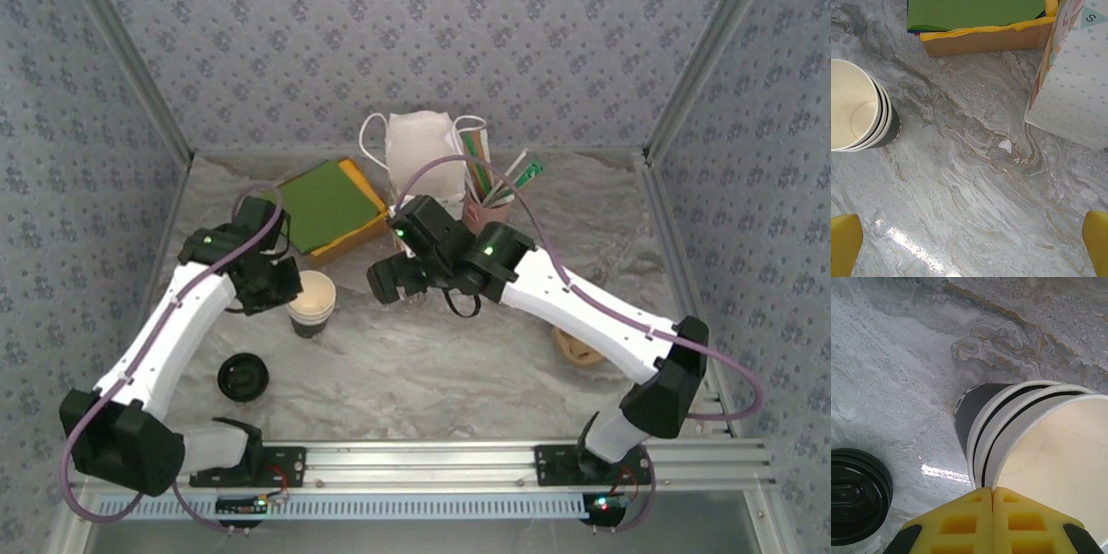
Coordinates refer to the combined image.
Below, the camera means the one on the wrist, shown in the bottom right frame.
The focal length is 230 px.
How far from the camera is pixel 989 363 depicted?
0.792ft

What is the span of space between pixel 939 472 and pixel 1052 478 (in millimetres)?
146

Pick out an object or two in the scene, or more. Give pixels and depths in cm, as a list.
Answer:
- black lid (841, 498): 23.3 cm

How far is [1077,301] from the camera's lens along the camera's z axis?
0.767ft

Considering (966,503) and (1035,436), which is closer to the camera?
(966,503)

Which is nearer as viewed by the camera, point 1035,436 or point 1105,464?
point 1105,464

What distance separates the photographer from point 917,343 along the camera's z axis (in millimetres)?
233

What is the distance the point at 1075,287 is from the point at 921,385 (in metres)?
0.193

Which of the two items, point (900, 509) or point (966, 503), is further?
point (900, 509)

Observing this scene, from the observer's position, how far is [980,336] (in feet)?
0.772

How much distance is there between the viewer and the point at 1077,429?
0.442ft

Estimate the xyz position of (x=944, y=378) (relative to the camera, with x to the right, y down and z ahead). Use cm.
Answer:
(-2.6, -3.9, 24.1)

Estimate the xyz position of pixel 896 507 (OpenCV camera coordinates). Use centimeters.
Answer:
(-8.4, 10.6, 26.7)

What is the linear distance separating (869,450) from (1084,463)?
0.699 ft

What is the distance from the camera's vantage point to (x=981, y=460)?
0.099 metres

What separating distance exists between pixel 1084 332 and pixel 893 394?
218 mm

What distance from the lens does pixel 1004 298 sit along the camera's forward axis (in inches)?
9.02

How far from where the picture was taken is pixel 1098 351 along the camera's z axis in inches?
9.69
